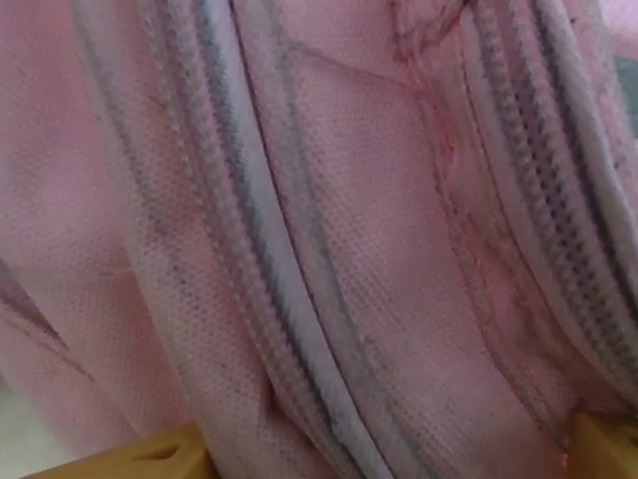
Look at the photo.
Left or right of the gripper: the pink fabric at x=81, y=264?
left
